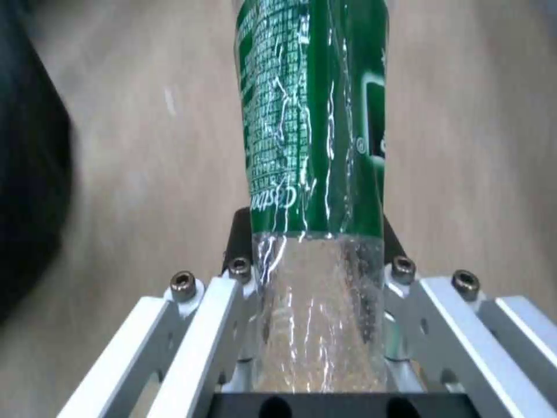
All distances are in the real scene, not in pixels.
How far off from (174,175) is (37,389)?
312 mm

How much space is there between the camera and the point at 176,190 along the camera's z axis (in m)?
0.52

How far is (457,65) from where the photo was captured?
627 millimetres

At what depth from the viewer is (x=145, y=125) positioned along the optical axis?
631 mm

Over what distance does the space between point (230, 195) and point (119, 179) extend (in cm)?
23.5

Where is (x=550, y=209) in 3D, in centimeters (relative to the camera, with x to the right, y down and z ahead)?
(41.7, -0.2, 43.0)

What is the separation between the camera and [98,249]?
0.48m

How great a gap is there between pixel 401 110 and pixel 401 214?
207mm

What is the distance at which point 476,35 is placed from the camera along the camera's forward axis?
67.6 cm

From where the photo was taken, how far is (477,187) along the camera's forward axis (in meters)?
0.46

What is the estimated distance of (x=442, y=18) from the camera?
730mm

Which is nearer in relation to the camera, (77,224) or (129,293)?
(129,293)

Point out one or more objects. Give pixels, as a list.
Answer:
- green label (313, 146)

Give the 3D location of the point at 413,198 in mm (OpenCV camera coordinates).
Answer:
(223, -16, 464)

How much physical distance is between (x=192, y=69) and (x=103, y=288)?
0.47m

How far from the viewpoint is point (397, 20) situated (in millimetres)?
745

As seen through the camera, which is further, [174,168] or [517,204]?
[174,168]

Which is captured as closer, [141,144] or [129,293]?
[129,293]
